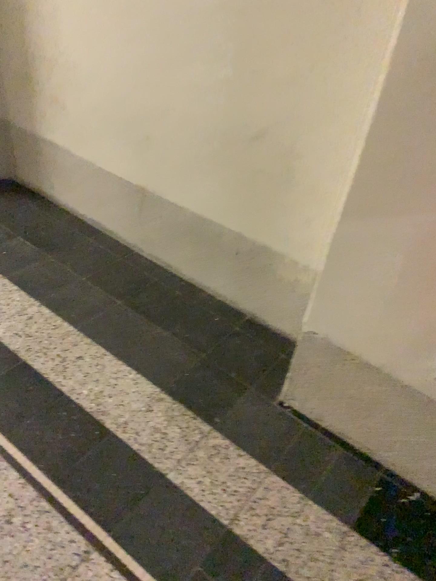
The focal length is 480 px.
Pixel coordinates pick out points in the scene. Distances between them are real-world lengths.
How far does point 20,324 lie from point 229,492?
0.90m

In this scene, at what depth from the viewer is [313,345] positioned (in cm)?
135

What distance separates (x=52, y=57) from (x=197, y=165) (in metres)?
0.79

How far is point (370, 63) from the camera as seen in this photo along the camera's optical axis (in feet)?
3.87

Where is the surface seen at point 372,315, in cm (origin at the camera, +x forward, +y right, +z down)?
(118, 38, 8)

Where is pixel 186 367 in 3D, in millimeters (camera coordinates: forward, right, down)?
(1584, -102, 274)

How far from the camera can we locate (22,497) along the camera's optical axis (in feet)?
3.86

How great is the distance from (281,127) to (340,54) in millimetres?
259

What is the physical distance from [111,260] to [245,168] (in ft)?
2.45

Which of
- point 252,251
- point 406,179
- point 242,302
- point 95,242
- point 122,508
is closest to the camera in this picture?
point 406,179

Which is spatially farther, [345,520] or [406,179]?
[345,520]

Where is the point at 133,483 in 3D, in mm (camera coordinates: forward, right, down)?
(1238, -213, 511)

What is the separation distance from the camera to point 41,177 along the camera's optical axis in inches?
90.7

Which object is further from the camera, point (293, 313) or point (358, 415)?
point (293, 313)

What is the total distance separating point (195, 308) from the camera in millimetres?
1826

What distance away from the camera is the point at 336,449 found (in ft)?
4.61

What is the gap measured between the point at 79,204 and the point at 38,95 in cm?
48

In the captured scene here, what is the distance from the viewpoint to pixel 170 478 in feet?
4.15

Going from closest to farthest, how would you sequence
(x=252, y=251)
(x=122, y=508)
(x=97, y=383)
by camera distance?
(x=122, y=508), (x=97, y=383), (x=252, y=251)

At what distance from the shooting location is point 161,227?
191 cm

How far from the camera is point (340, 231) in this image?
1143 mm

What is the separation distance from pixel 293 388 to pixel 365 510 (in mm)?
383

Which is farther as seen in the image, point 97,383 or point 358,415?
point 97,383
